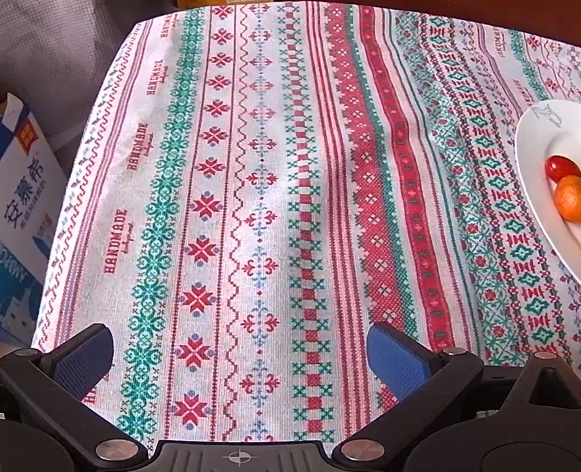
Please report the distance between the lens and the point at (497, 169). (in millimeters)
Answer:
267 millimeters
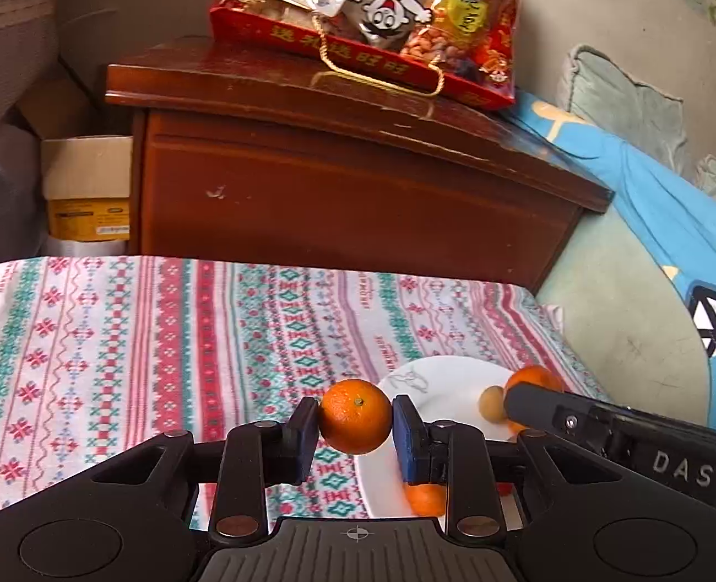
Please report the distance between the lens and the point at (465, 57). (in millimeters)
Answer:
452 millimeters
